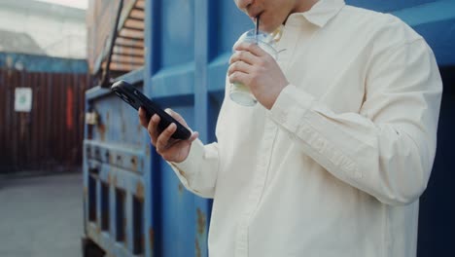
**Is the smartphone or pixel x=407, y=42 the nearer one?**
pixel x=407, y=42

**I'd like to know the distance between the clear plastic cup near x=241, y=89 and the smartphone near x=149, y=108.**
~174 millimetres

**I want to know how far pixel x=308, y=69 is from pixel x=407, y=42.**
~152 millimetres

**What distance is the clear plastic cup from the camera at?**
~911 millimetres

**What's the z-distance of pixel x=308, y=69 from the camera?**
~926 millimetres

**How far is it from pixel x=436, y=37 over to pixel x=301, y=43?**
~217 millimetres

